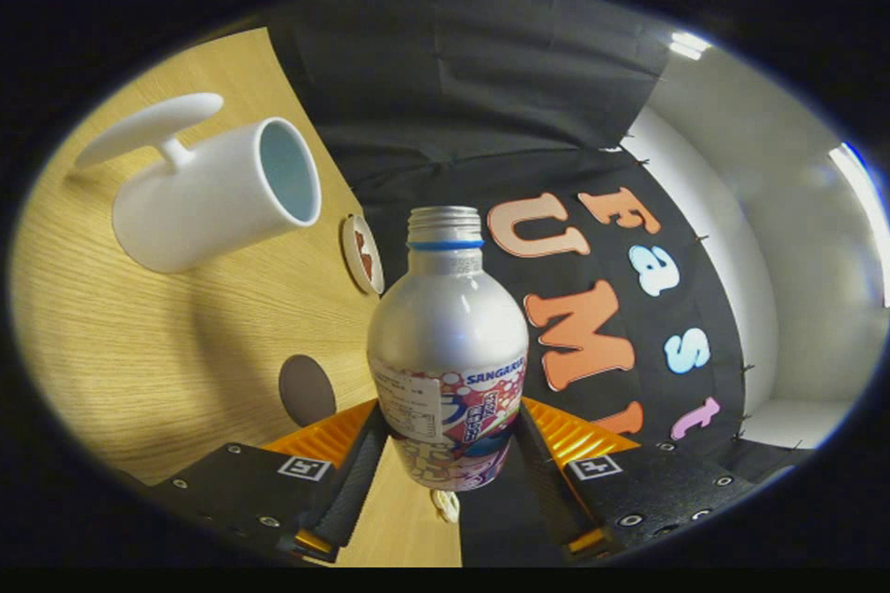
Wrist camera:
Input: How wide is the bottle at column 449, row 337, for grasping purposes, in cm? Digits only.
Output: 6
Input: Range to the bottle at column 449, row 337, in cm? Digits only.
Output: 10
